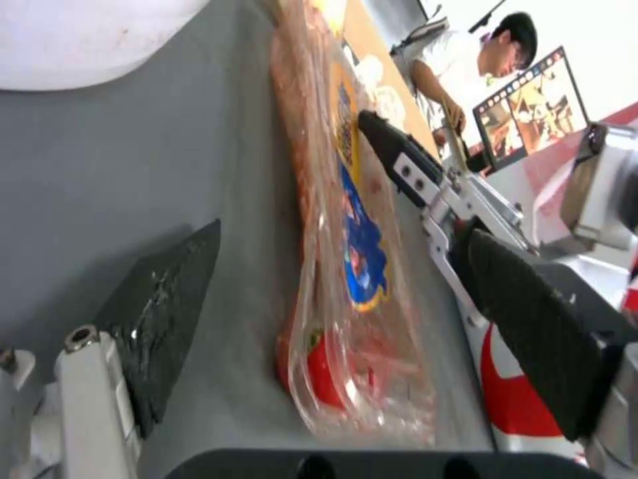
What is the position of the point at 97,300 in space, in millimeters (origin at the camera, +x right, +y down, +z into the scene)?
(-66, 13, 96)

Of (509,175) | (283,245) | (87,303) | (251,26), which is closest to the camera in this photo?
(87,303)

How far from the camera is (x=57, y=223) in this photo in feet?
0.31

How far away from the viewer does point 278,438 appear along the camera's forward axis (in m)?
0.13

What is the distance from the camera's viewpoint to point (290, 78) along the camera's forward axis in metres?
0.20

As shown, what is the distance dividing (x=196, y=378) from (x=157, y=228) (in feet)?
0.14

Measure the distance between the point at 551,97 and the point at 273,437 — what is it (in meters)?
1.60

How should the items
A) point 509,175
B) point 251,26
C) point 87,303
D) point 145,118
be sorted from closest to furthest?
point 87,303
point 145,118
point 251,26
point 509,175

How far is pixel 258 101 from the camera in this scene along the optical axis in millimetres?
198

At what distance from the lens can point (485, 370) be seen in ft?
1.17

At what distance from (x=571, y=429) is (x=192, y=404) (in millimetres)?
109

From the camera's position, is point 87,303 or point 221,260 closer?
point 87,303

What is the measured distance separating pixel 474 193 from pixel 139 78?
179 millimetres

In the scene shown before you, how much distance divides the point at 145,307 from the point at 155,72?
9.6cm

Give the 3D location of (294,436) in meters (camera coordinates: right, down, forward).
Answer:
(-0.010, 0.062, 0.137)

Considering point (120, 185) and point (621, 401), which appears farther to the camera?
point (120, 185)

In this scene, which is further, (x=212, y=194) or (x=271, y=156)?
(x=271, y=156)

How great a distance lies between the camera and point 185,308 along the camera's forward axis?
100 millimetres

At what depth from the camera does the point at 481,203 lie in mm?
188

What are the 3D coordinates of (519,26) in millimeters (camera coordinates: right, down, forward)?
(1137, -908, 1815)

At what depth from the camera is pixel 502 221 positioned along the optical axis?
184 millimetres

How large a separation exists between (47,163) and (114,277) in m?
0.03

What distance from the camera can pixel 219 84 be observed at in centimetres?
17.4
